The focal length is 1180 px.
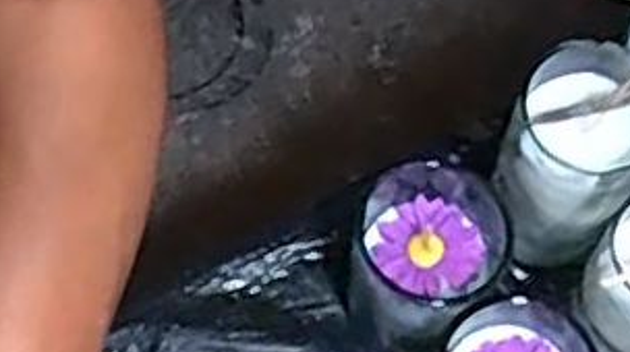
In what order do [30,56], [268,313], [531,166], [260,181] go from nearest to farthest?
[30,56], [531,166], [268,313], [260,181]

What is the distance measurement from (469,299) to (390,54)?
999 millimetres

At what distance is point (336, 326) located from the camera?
0.610 m

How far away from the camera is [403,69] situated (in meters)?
1.508

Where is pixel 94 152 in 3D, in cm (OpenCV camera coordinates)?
(-7.3, -0.8, 39.0)

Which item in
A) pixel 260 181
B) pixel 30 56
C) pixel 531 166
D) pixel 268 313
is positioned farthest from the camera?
pixel 260 181

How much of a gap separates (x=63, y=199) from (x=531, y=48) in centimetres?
119.7

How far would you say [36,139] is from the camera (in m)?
0.386

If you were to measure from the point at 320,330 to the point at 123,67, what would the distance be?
0.838 ft

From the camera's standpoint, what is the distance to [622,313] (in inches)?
20.33

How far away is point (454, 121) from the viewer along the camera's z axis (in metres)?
1.513

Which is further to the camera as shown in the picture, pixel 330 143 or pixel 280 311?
pixel 330 143

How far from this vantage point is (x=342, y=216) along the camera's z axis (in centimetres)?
63.8

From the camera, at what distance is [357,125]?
1.554m

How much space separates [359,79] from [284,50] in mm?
105

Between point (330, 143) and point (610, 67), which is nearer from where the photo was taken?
point (610, 67)

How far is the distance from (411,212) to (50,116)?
22.9 centimetres

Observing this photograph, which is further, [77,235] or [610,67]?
[610,67]

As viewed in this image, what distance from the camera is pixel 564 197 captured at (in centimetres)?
53.5

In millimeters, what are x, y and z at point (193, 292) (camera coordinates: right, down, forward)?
(-64, 62, 621)

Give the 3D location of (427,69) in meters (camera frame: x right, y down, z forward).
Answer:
(0.147, -0.139, 1.538)

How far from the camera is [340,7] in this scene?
5.043 ft

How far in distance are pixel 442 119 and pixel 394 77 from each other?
0.272 ft
